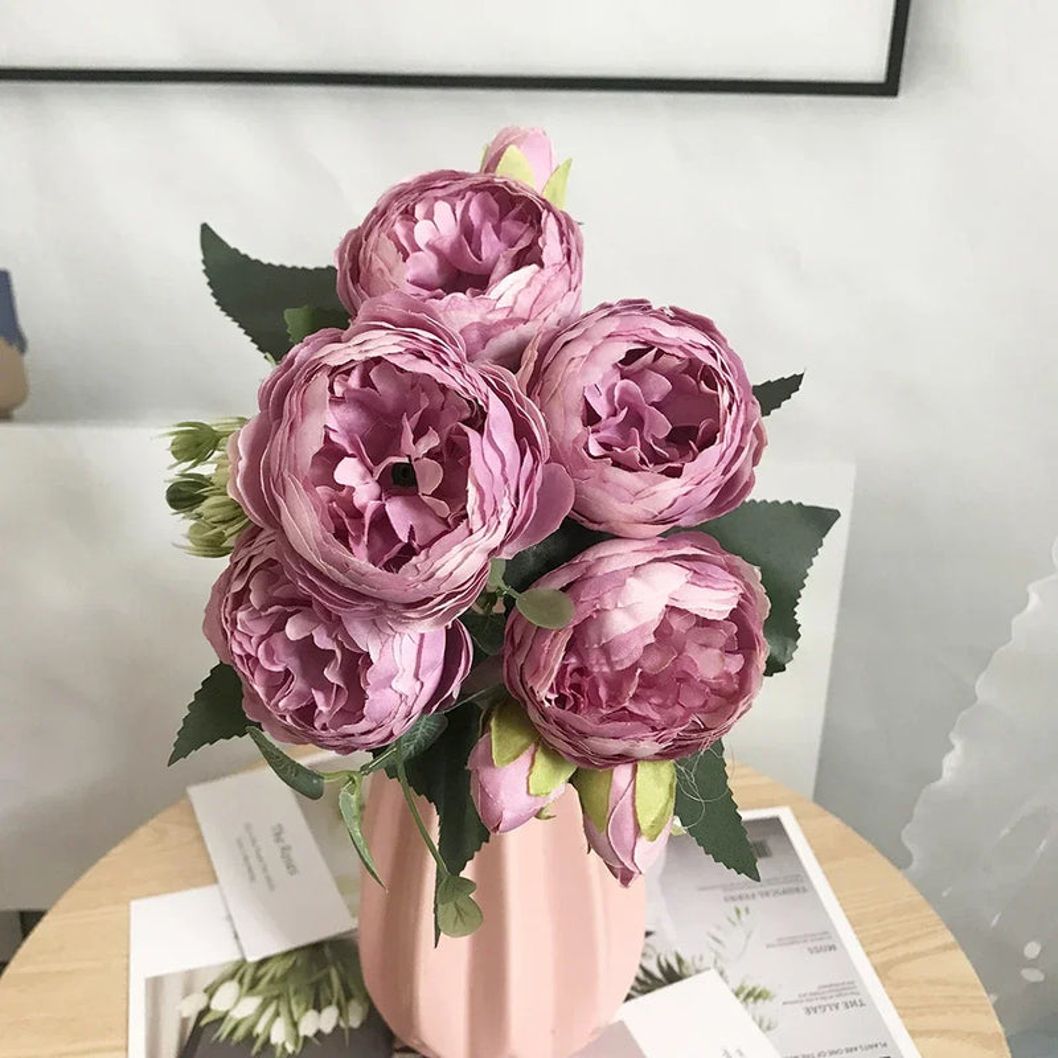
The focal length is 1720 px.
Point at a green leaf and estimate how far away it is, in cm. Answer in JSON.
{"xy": [776, 560], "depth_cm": 64.2}
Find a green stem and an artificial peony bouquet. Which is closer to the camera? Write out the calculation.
Green stem: at (418, 816), depth ≈ 60.3 cm
Artificial peony bouquet: at (491, 532), depth ≈ 51.8 cm
Comparison: 51.8 < 60.3
Closer to the camera: artificial peony bouquet
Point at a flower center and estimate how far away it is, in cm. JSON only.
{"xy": [392, 463], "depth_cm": 52.5}
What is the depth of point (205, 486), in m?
0.616
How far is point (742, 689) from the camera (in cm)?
55.8
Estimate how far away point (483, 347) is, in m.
0.572
